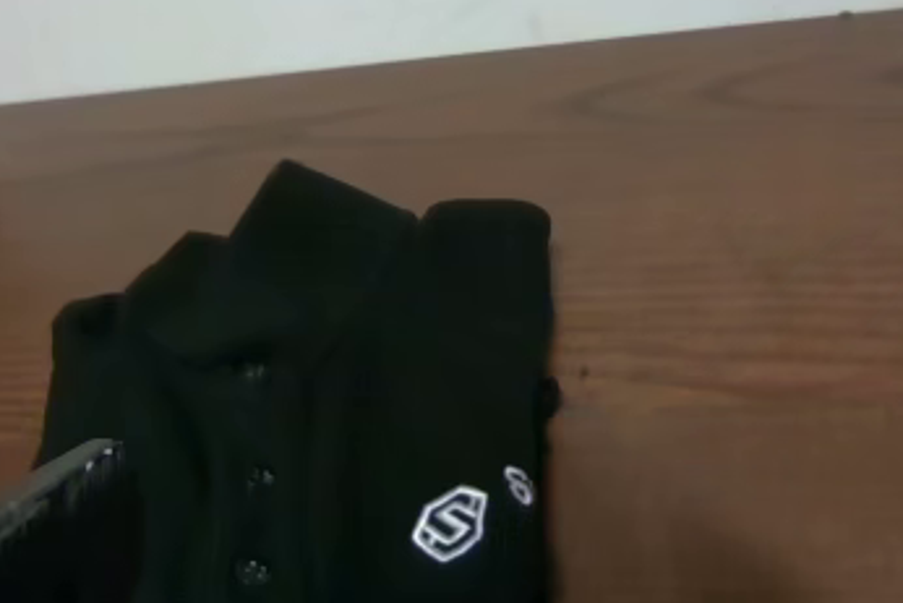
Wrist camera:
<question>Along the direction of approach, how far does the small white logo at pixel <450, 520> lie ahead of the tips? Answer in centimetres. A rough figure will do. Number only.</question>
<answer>10</answer>
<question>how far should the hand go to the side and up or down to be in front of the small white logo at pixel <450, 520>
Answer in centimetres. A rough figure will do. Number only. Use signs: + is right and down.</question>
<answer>-2, +12</answer>
